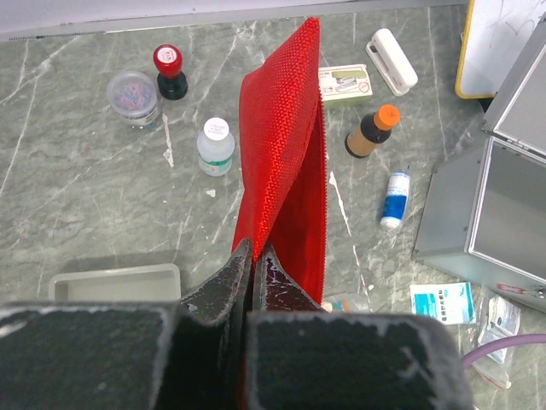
Input: depth of the spot at pixel (524, 165)
I need it in centimetres.
Output: 44.5 centimetres
Input: depth of the spot at pixel (512, 279)
I need it in centimetres.
Output: 42.0 centimetres
Input: depth of the spot at pixel (455, 205)
I need it in centimetres.
Output: 43.5 centimetres
Input: depth of the spot at pixel (341, 237)
I need it in centimetres.
Output: 48.1 centimetres
Input: depth of the spot at pixel (100, 56)
I need it in centimetres.
Output: 47.9 centimetres
Input: depth of the spot at pixel (523, 55)
I need it in centimetres.
Output: 42.0 centimetres
Input: 100 centimetres: is the spot at pixel (358, 231) farther than that from the camera? Yes or no?
Output: no
